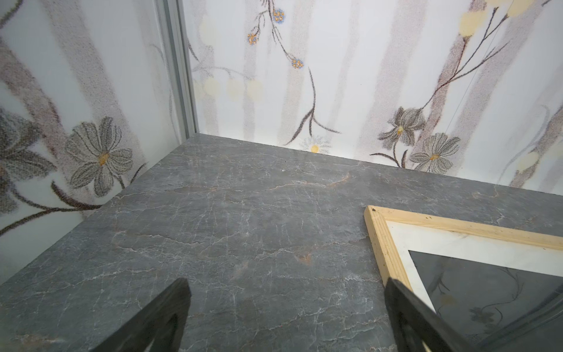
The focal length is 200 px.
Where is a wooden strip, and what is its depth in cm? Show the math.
Pixel: (390, 264)
Opposite edges: (374, 253), (395, 246)
Size in the image = sqrt((395 - 374)^2 + (253 - 246)^2) = 22 px
True size ≈ 2.7 cm
Distance from the camera = focal length * true size / size in the image = 200 * 2.7 / 22 = 24.5 cm
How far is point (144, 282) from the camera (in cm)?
19.6
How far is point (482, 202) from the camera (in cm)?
38.5
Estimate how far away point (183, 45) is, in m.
0.398
